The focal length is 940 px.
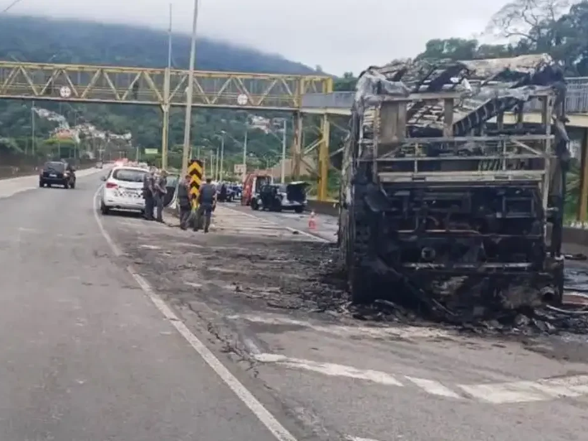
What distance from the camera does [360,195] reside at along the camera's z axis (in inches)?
472

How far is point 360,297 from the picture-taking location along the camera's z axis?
12431mm

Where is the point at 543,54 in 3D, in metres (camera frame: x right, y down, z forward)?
(3.47, -2.31, 13.05)

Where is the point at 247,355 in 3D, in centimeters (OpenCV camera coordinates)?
(-45, 132, 919)

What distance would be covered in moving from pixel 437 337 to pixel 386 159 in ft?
8.00

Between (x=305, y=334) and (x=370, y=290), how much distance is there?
185 cm

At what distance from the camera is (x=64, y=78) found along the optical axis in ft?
198

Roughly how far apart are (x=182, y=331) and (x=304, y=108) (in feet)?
163

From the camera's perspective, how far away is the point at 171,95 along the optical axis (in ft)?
190

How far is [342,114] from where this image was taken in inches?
2199

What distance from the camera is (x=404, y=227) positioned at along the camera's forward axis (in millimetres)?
11934

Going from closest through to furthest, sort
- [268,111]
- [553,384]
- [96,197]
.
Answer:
[553,384] < [96,197] < [268,111]

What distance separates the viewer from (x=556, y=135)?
11.9 m

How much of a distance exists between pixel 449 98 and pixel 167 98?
1813 inches

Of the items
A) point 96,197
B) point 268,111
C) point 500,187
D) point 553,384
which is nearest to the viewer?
point 553,384

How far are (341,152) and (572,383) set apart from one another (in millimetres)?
9892

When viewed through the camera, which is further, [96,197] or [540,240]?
[96,197]

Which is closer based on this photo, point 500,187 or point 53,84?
point 500,187

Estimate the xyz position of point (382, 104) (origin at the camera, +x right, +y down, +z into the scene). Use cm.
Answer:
(116, -150, 1222)

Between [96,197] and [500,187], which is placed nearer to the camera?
[500,187]

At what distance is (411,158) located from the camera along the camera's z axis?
1189 cm

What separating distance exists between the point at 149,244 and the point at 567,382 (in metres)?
13.9

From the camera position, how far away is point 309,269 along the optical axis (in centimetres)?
1783
